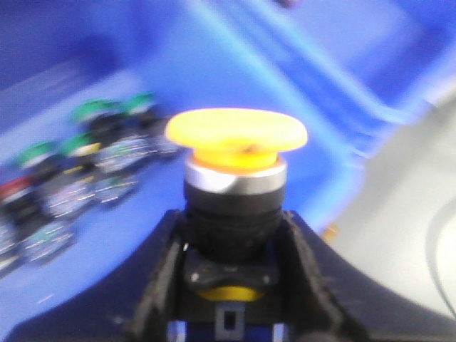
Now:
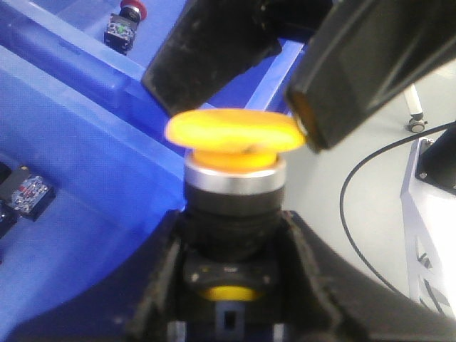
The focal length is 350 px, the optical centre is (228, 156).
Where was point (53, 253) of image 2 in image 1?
[178, 196]
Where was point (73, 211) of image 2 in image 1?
hidden
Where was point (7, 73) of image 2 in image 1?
[205, 29]
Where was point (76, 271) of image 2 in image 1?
hidden
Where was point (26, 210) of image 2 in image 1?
[168, 153]
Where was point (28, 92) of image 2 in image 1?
[216, 49]
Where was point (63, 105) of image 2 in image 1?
[246, 66]
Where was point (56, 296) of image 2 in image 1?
hidden
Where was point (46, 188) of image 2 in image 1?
hidden
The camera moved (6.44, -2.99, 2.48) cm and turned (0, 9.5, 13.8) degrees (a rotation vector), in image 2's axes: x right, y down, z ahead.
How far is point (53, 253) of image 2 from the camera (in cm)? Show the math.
Same point in image 1: (178, 196)
Lens distortion: small
Without the rotation = (178, 196) rotated by (0, -9.5, -13.8) degrees = (129, 216)
Disparity in x = 129 − 53 = 76 px
Pixels from centre = 129 − 228 = -99 px
Depth = (focal length × move right − pixels from centre × move ahead) / disparity = (350 × 6.44 − (-99) × 2.48) / 76 = (2254 − (-245.52)) / 76 = 2499.52 / 76 = 32.9 cm
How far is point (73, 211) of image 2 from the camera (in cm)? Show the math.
Same point in image 1: hidden, so can't triangulate
Estimated depth ≈ 35.9 cm
